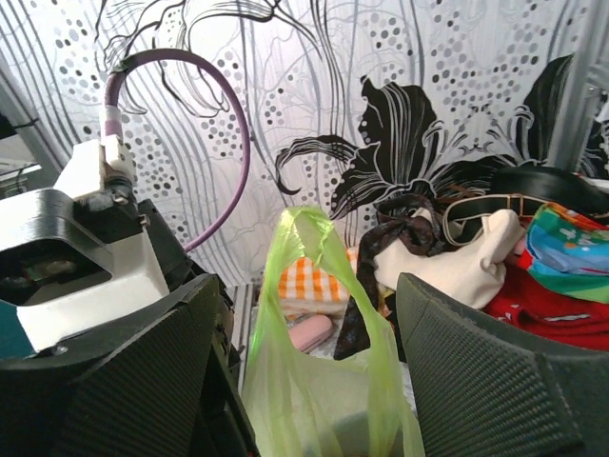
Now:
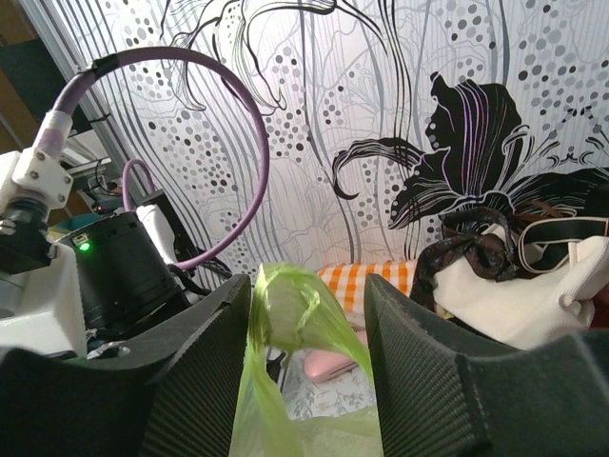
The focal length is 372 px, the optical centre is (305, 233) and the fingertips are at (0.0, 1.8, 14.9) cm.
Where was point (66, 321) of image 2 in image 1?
[155, 281]
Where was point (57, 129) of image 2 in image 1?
[116, 121]
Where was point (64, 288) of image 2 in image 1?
[147, 254]
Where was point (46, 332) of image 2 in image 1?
[143, 291]
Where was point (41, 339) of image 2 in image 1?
[139, 298]
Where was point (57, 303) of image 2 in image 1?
[147, 265]
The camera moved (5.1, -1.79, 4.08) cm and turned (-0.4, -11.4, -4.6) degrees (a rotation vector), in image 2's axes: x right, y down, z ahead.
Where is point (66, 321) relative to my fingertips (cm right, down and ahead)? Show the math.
Same point in image 1: (155, 281)
Lens distortion: small
Without the rotation = (155, 281) rotated by (0.4, 11.4, 4.6) degrees = (233, 267)
Shift in x = 233 - 66 = 167 px
Pixels from centre = 233 - 305 = -72 px
Depth = (focal length * move right - pixels from centre * move ahead) / shift = (372 * 5.1 - (-72) * 4.08) / 167 = (1897.2 - (-293.76)) / 167 = 2190.96 / 167 = 13.1 cm
Right of the camera: about -8.6 cm
Down from the camera: about 3.1 cm
From the fingertips = (right, down, depth) - fingertips = (-8.6, 3.1, 13.1) - (0.0, 1.8, 14.9) = (-8.6, 1.3, -1.8) cm
Between the fingers? no
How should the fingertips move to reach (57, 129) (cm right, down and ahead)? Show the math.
Same point in image 1: (116, 121)
Lens distortion: small
Without the rotation = (116, 121) rotated by (0.4, 11.4, 4.6) degrees = (210, 115)
Shift in x = 210 - 57 = 153 px
Pixels from centre = 210 - 305 = -95 px
Depth = (focal length * move right - pixels from centre * move ahead) / shift = (372 * 5.1 - (-95) * 4.08) / 153 = (1897.2 - (-387.6)) / 153 = 2284.8 / 153 = 14.9 cm
Right of the camera: about -10.1 cm
Down from the camera: about -4.3 cm
From the fingertips = (right, down, depth) - fingertips = (-10.1, -4.3, 14.9) - (0.0, 1.8, 14.9) = (-10.1, -6.1, 0.0) cm
Between the fingers? no
